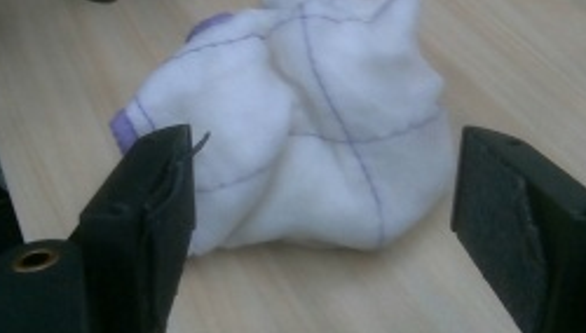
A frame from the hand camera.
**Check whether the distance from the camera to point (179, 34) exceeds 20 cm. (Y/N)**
Y

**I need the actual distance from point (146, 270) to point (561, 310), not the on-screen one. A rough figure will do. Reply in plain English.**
Around 6 cm.

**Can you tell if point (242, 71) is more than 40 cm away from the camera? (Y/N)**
N

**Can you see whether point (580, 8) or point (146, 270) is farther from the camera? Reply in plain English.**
My answer is point (580, 8).

